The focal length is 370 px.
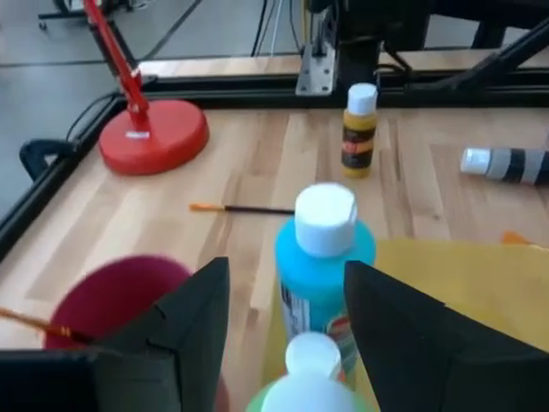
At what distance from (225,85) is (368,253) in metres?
0.47

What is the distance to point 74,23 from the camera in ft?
11.37

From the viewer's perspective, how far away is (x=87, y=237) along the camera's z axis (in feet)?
1.26

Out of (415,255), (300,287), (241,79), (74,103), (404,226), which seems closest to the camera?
(300,287)

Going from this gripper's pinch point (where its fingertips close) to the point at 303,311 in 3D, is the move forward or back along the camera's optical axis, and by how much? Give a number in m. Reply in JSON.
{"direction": "forward", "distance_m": 0.076}

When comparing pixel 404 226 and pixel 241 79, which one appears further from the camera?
pixel 241 79

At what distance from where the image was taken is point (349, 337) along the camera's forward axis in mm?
203

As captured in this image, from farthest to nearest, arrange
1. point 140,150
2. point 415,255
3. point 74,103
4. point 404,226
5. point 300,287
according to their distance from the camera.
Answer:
point 74,103 > point 140,150 > point 404,226 > point 415,255 > point 300,287

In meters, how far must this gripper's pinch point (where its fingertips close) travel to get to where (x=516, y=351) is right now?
0.06

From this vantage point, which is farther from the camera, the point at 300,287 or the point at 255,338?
the point at 255,338

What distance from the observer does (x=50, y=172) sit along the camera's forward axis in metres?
0.45

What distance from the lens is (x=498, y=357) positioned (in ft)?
0.19

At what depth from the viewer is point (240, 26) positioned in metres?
3.01

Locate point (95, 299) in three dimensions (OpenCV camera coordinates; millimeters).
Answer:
(-95, 49, 190)

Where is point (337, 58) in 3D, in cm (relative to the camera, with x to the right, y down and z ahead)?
(8.2, -19.3, 49.1)

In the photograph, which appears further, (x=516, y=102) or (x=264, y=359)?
(x=516, y=102)

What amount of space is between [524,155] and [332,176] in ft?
0.62

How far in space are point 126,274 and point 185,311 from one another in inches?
5.63

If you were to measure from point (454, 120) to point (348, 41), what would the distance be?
16.8 centimetres

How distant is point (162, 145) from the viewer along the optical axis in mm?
449

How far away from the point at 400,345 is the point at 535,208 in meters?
0.37

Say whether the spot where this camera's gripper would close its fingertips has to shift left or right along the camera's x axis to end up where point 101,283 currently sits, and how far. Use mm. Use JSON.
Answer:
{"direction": "left", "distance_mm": 96}

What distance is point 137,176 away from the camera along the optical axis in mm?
453

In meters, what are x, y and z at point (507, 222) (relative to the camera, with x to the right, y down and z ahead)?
(0.219, 0.016, 0.359)

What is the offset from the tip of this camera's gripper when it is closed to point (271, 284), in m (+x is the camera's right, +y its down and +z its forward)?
(-0.007, 0.049, 0.218)

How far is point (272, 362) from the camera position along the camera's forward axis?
10.85 inches

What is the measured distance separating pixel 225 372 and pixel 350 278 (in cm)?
21.0
